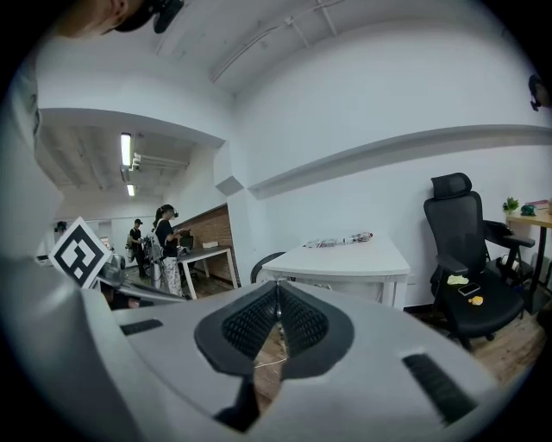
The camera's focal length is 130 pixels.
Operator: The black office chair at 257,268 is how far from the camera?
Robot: It's roughly 1385 millimetres from the lens.
